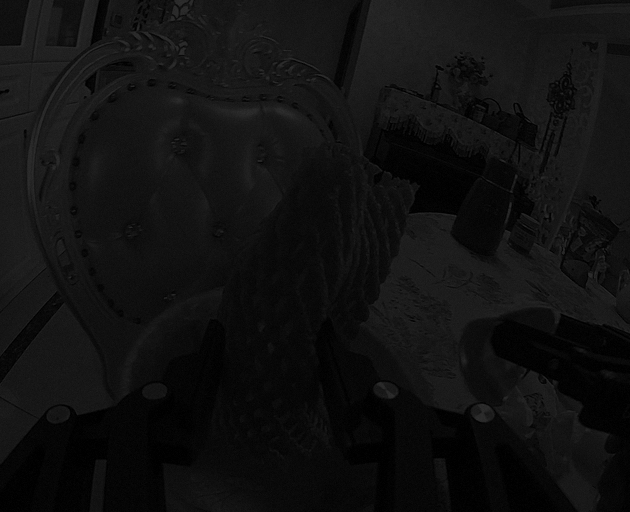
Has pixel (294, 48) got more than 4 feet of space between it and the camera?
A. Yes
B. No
A. Yes

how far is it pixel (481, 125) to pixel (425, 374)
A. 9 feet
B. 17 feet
A. 9 feet

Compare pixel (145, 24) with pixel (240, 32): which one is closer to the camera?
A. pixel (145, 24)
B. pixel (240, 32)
B. pixel (240, 32)

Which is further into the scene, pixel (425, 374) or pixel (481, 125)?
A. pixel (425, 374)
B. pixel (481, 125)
B. pixel (481, 125)

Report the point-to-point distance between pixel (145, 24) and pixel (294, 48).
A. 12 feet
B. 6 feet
B. 6 feet

